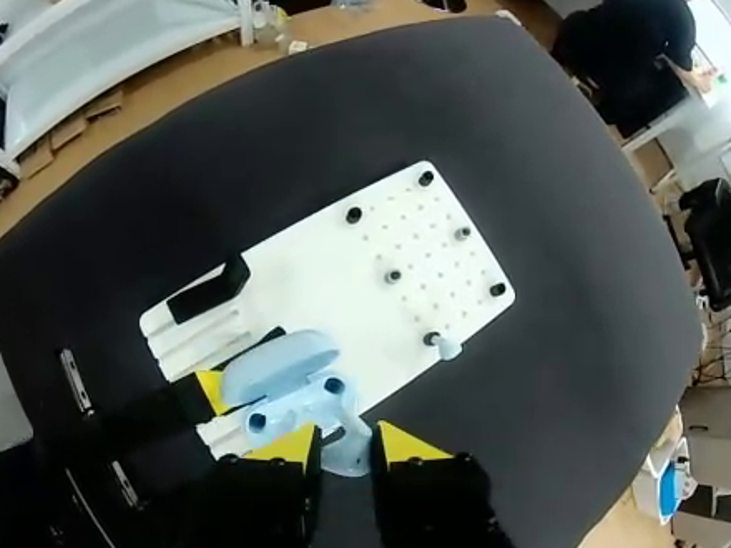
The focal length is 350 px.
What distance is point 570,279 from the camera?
341mm

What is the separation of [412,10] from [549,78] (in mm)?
1474

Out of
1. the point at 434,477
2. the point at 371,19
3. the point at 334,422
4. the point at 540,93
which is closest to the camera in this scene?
the point at 434,477

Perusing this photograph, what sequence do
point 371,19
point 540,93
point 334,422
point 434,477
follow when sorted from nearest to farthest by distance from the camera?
1. point 434,477
2. point 334,422
3. point 540,93
4. point 371,19

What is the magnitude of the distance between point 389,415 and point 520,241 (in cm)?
21.5

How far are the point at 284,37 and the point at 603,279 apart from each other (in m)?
1.43

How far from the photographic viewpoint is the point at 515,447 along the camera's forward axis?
11.22 inches

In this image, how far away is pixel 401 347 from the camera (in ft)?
0.92

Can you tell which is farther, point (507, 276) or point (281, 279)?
point (507, 276)

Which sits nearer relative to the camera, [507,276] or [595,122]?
[507,276]

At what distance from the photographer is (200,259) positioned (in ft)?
0.87

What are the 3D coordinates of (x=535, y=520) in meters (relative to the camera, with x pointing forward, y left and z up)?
(0.272, -0.184, -0.257)

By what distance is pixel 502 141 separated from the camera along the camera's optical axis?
365 mm

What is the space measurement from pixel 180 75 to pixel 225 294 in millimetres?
1353

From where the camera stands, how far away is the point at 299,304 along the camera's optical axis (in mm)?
271

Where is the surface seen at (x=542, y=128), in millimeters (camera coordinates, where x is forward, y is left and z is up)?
(390, -230, 193)

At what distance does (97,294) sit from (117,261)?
0.114ft

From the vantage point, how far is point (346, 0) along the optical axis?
131.2 centimetres

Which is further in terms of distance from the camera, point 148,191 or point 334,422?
point 148,191

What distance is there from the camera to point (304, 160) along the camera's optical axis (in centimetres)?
30.6

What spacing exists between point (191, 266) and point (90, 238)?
0.373 feet

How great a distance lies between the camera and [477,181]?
1.118 feet

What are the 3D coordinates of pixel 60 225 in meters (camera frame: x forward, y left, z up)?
(0.244, 0.294, 0.055)
